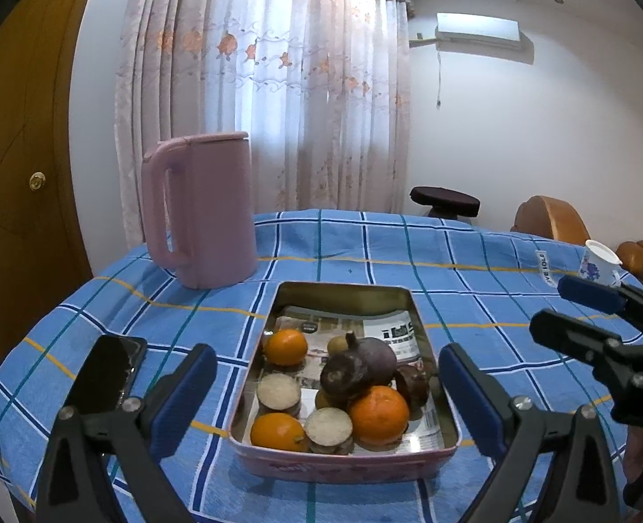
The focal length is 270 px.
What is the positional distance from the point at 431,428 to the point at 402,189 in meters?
2.543

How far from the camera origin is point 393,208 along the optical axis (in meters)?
2.470

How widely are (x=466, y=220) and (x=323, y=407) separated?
250.6 cm

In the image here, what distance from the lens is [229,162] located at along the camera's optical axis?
0.322 m

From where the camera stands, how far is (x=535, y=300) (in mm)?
346

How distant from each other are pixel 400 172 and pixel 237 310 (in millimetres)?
2412

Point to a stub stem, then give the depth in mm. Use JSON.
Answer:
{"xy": [350, 340], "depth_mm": 211}

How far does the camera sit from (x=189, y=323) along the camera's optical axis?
29.1 cm

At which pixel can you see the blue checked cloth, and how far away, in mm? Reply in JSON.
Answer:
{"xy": [468, 285], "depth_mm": 391}

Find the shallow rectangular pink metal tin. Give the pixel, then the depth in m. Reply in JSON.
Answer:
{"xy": [348, 463], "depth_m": 0.126}

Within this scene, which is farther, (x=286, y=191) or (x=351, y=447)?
(x=286, y=191)

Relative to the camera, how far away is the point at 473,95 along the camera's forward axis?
6.249 ft

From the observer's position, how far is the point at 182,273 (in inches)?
14.05

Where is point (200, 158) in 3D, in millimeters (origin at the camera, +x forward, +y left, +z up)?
(297, 151, 128)

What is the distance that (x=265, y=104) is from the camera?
1.089m

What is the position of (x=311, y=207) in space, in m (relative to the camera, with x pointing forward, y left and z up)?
(1.514, 0.058, 0.304)

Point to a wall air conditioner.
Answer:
(479, 32)

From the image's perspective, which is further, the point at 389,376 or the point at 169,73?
the point at 169,73

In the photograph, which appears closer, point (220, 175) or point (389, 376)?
point (389, 376)

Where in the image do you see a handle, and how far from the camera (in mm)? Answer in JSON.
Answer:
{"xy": [158, 213], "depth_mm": 273}

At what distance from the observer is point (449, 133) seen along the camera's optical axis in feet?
7.180

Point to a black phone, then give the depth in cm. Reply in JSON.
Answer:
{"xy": [108, 376], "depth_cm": 19.1}

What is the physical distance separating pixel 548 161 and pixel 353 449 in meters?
2.794
